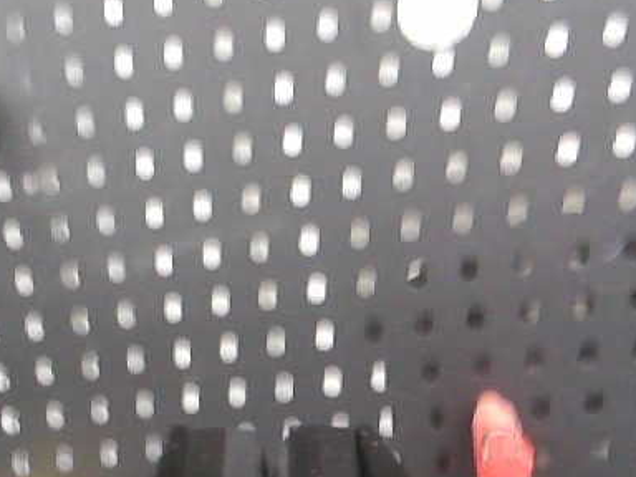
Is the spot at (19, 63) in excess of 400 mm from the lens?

no

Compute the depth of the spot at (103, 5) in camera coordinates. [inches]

Roughly 9.9 in.

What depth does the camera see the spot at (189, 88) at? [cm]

About 25.4 cm from the camera.

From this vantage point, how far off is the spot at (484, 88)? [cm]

Somewhere near 24.7 cm.

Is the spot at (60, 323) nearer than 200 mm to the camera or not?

no

